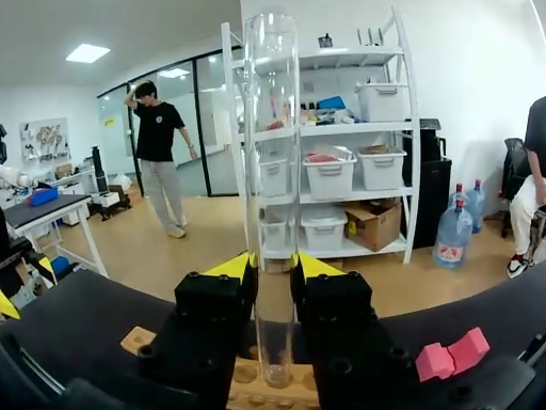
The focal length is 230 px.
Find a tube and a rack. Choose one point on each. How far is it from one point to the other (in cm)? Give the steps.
Tube: at (271, 49), depth ≈ 8.0 cm
Rack: at (362, 57), depth ≈ 128.4 cm
Gap in the image plane ≈ 89.8 cm
Depth gap = 128.4 - 8.0 = 120.4 cm
Distance = √(gap in the image plane² + depth gap²) = √(89.8² + 120.4²) = 150.2 cm
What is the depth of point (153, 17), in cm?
225.8
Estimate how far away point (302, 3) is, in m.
1.507
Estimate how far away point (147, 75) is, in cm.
340.7
